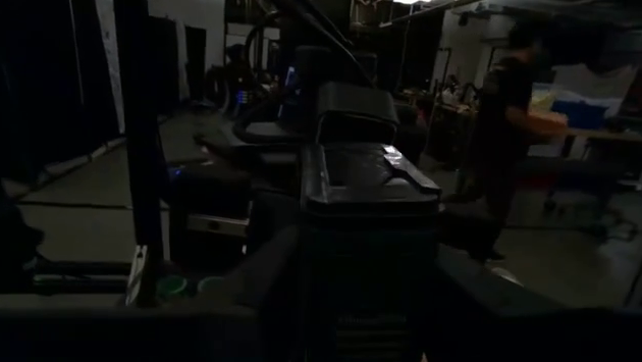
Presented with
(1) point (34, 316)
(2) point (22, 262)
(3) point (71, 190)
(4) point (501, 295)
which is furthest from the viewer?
(3) point (71, 190)

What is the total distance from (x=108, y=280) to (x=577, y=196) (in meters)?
4.067

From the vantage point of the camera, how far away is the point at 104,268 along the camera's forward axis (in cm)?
53.9

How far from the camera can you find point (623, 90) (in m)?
2.899

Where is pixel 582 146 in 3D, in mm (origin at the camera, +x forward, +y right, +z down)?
(3127, 2517, -334)

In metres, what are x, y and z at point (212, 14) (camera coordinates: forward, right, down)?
(3.829, -1.259, -1.928)

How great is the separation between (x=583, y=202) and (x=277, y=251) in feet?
13.674

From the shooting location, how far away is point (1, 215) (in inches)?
19.00

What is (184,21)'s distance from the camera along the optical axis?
3.845m

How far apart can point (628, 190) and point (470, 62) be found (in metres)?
2.205

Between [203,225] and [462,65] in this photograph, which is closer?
[203,225]

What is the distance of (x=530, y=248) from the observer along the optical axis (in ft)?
9.199

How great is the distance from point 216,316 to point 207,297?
20 millimetres

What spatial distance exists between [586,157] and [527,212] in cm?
73.9

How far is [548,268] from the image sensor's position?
8.305 ft

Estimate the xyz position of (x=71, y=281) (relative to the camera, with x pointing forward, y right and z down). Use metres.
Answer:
(0.510, -0.389, 0.158)

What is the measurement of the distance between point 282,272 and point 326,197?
0.067 feet

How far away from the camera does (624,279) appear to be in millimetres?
2454

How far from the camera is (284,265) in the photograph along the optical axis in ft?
0.259

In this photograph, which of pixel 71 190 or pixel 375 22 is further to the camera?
pixel 375 22

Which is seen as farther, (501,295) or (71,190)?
(71,190)

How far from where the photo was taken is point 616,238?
10.221ft

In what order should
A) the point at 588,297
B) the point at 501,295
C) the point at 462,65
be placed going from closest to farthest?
1. the point at 501,295
2. the point at 588,297
3. the point at 462,65
